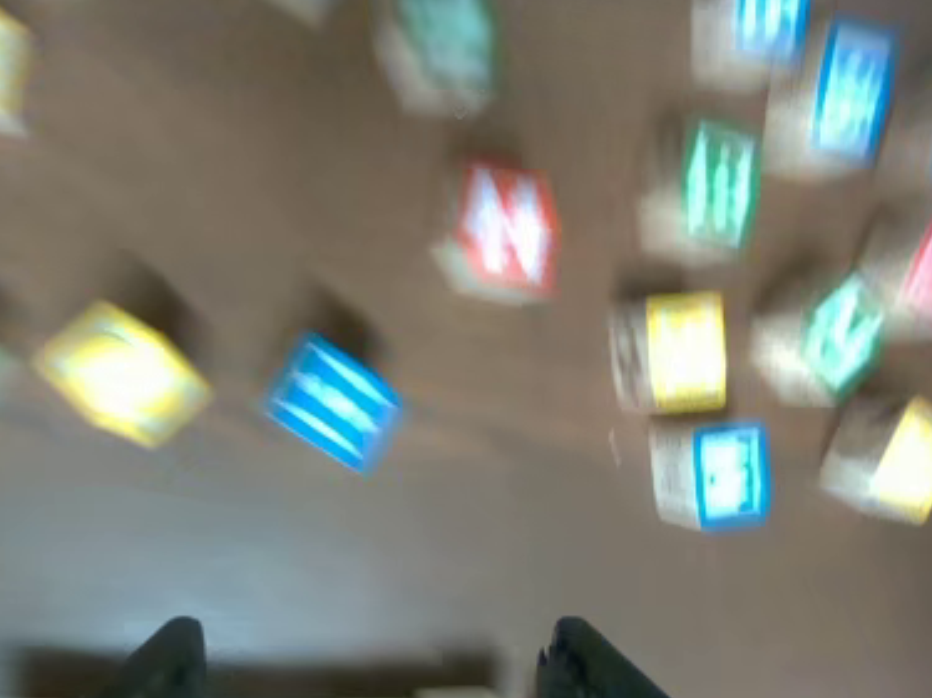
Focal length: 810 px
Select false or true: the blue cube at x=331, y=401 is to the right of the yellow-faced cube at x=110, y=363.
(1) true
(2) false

(1)

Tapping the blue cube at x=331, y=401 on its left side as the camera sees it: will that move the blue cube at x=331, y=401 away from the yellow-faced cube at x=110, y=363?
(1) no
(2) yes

(2)

